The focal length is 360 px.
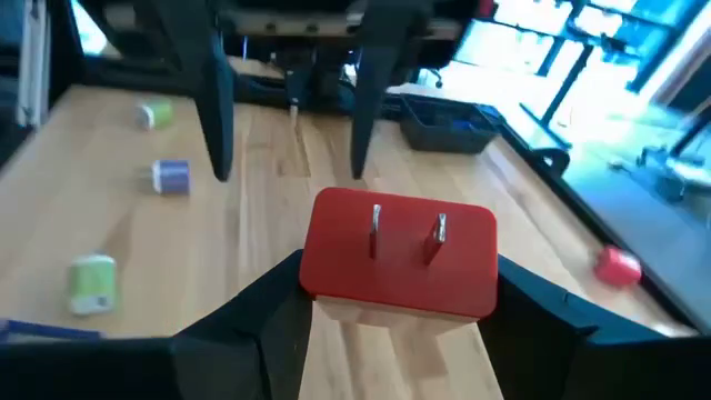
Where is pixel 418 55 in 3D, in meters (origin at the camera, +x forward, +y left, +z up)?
(0.197, -0.030, 0.078)

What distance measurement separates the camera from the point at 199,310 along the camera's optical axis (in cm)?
30.0

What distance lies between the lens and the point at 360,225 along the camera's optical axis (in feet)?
0.30

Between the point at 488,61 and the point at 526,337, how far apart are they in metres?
4.00

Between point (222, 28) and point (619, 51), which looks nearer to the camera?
point (222, 28)

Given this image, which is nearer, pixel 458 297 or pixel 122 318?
pixel 458 297

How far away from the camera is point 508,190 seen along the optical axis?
22.38 inches

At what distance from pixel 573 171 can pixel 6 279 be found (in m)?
2.89

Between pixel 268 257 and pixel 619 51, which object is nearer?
pixel 268 257

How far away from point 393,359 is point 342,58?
17.91 inches

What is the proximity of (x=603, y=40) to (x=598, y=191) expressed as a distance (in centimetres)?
191.6

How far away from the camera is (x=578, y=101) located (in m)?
3.58

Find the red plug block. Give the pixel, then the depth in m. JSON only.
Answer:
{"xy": [402, 255], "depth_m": 0.089}

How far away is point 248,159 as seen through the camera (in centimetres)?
47.0

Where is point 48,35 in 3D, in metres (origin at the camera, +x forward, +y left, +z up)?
(0.438, 0.385, 0.200)

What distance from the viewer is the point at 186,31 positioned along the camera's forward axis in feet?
0.49

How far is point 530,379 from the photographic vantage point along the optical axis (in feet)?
0.24

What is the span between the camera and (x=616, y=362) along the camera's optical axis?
0.172 ft
